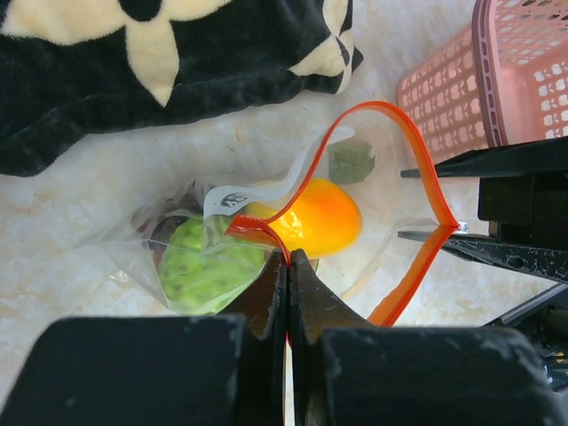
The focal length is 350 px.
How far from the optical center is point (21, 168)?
0.274m

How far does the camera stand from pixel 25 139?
0.264m

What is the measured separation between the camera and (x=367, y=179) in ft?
1.469

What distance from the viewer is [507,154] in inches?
9.24

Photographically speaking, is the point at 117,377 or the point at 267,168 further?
the point at 267,168

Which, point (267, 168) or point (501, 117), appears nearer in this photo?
point (501, 117)

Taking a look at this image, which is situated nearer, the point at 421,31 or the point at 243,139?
the point at 243,139

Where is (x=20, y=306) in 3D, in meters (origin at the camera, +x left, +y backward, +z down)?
(0.259, -0.331, 0.090)

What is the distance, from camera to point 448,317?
0.477 meters

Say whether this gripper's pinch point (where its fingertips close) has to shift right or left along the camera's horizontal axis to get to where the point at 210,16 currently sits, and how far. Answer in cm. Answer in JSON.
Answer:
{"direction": "left", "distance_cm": 6.0}

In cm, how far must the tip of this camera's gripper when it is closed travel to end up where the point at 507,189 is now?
20.1

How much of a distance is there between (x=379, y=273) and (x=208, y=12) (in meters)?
0.346

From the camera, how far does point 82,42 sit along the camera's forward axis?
231 millimetres

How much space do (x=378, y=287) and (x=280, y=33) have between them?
316 millimetres

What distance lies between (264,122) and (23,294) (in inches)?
12.01

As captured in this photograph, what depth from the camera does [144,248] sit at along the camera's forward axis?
356 mm

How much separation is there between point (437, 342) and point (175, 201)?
0.363m

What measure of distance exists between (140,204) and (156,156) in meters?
0.054

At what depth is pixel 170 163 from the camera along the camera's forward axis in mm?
377

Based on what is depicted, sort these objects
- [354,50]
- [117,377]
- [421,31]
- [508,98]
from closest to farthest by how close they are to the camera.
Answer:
1. [117,377]
2. [354,50]
3. [421,31]
4. [508,98]

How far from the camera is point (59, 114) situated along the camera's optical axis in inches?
10.78

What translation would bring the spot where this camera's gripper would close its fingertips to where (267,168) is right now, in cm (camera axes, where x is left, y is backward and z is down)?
(2.6, -26.0, -7.2)

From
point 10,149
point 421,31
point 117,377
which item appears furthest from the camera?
point 421,31

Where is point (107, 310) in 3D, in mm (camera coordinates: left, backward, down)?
(186, -354, 99)

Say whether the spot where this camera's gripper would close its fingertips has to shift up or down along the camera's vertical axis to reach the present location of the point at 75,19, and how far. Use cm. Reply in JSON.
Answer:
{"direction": "up", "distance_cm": 14.4}

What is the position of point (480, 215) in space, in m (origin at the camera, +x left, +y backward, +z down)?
(-0.161, -0.289, 0.001)

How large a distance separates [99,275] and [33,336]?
0.266 feet
